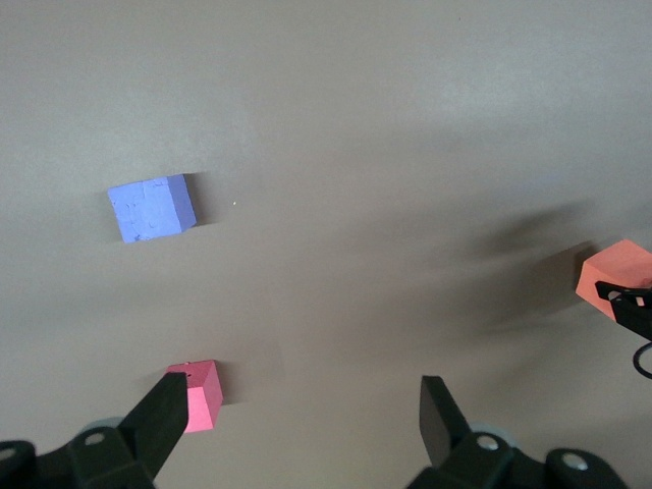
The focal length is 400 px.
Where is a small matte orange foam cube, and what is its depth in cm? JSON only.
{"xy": [623, 265], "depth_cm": 44.5}
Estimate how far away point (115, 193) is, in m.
0.394
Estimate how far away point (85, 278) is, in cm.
47.3
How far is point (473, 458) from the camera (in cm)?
9.9
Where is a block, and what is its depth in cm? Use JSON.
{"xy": [153, 208], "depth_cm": 40.1}
